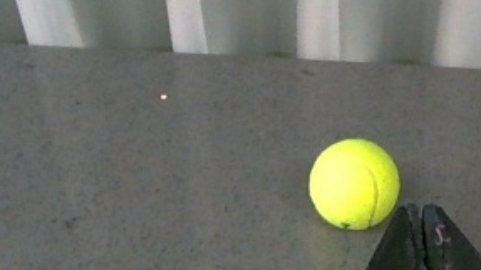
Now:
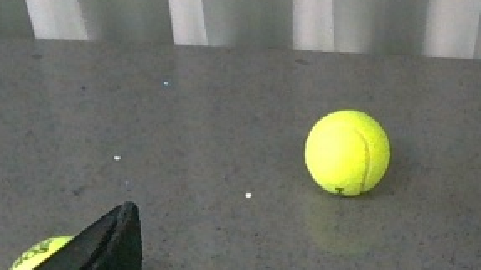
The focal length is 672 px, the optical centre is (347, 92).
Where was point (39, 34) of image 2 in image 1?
[32, 40]
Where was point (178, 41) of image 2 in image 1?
[177, 48]
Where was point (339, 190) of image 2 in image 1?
[345, 225]
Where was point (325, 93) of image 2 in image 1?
[331, 108]
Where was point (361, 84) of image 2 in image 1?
[368, 99]
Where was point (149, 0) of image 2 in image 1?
[147, 6]
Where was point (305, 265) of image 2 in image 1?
out of view
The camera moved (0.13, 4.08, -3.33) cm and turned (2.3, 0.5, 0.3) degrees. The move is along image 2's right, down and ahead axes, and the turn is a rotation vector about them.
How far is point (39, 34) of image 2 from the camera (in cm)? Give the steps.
Match in image 1: (32, 40)
Lens distortion: small
With the camera's turn undone = (32, 40) rotated by (-2.3, -0.5, -0.3) degrees = (25, 69)
Shift in y = 69 - 34 = 35 px
Pixels from centre = 69 - 92 = -23 px
Depth = (focal length * move down - pixels from centre * move ahead) / shift = (672 * 4.08 - (-23) * (-3.33)) / 35 = (2741.76 - 76.59) / 35 = 2665.17 / 35 = 76.1 cm
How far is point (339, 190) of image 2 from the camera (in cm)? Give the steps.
Match in image 1: (345, 225)
Lens distortion: small
With the camera's turn undone = (345, 225) rotated by (-2.3, -0.5, -0.3) degrees = (340, 253)
Shift in y = 253 - 190 = 63 px
Pixels from centre = 253 - 92 = 161 px
Depth = (focal length * move down - pixels from centre * move ahead) / shift = (672 * 4.08 - 161 * (-3.33)) / 63 = (2741.76 - (-536.13)) / 63 = 3277.89 / 63 = 52.0 cm
